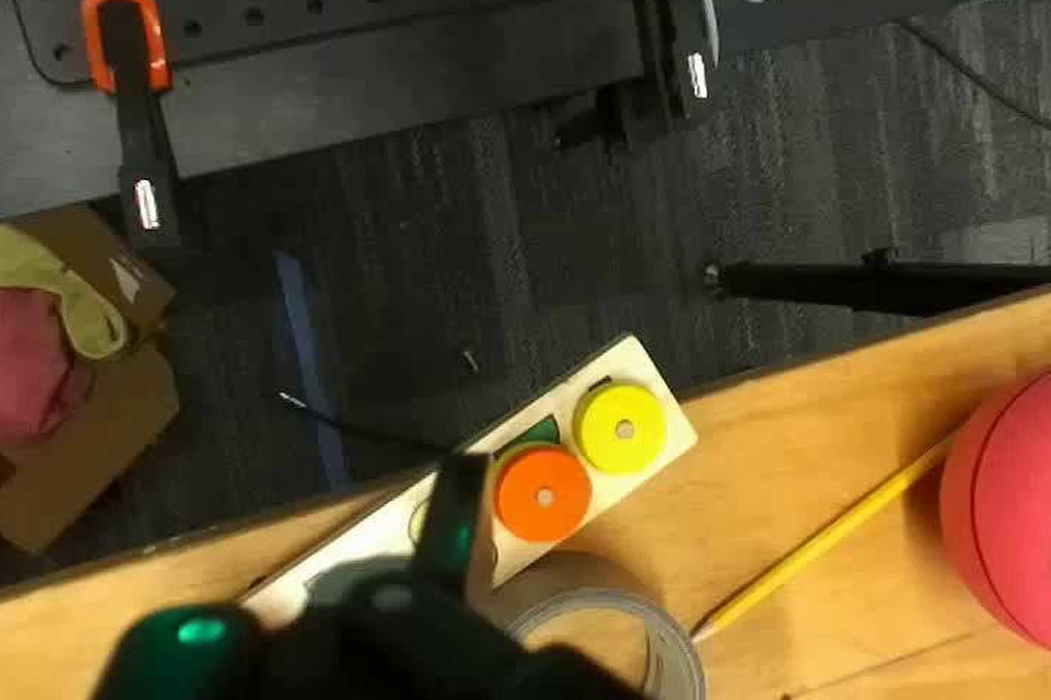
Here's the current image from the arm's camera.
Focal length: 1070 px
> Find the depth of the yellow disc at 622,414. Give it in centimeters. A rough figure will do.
41 cm.
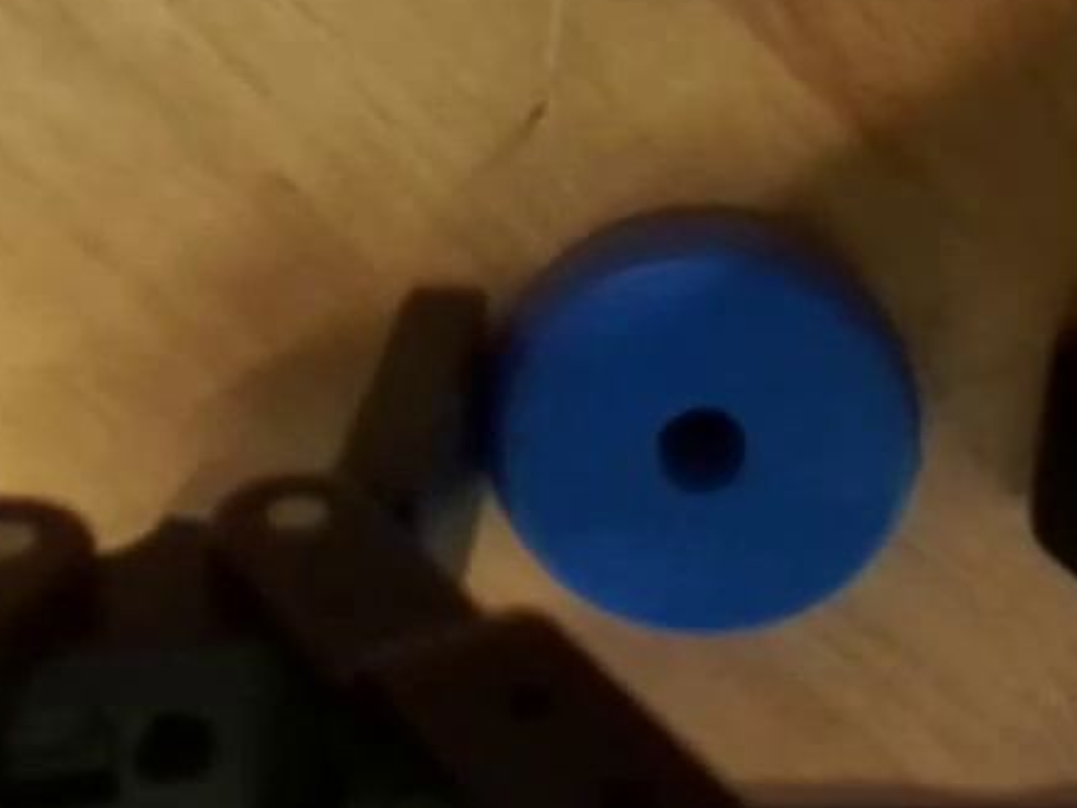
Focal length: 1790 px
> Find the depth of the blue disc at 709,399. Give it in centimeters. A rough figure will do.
15 cm.
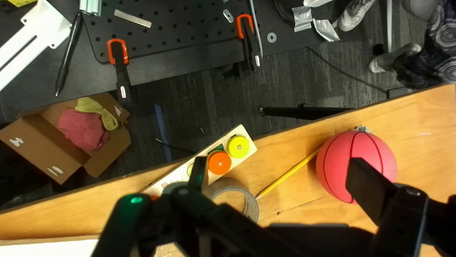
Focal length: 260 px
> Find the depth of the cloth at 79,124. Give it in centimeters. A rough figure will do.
111 cm.
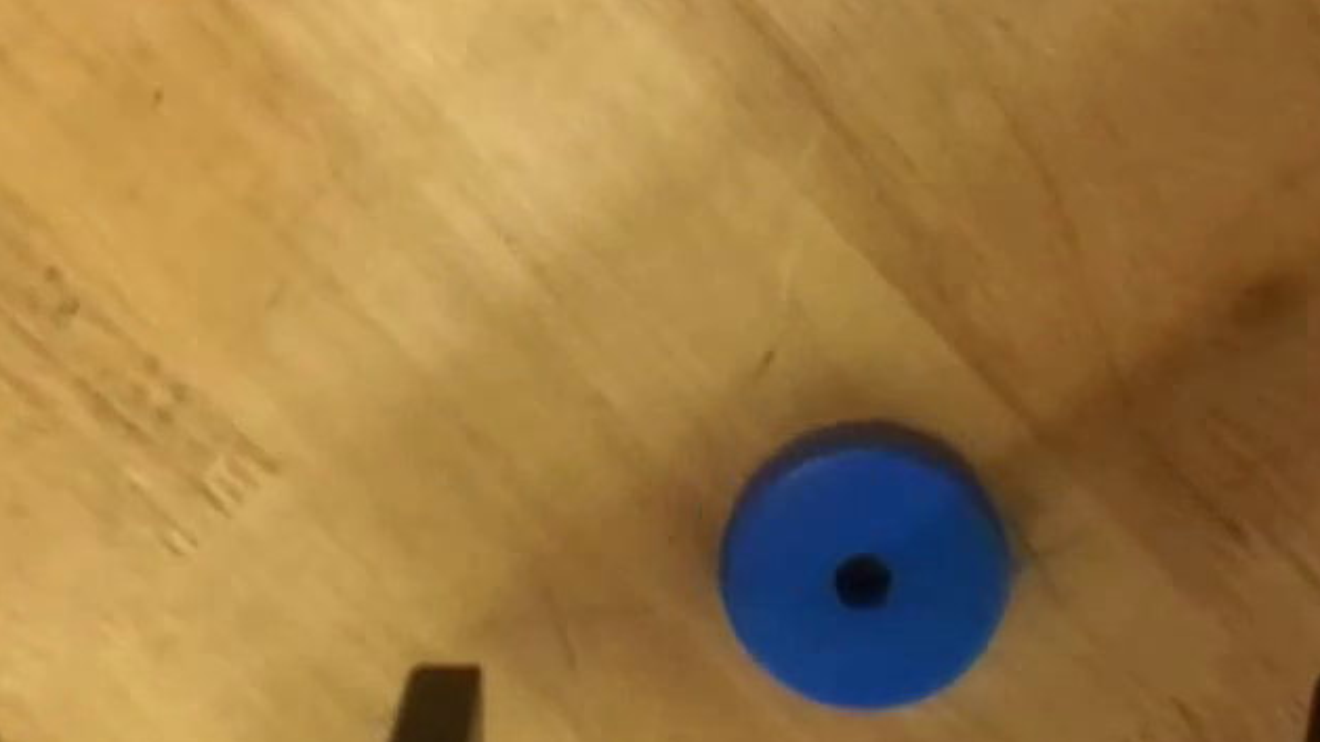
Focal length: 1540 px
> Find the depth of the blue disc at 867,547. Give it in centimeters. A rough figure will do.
20 cm.
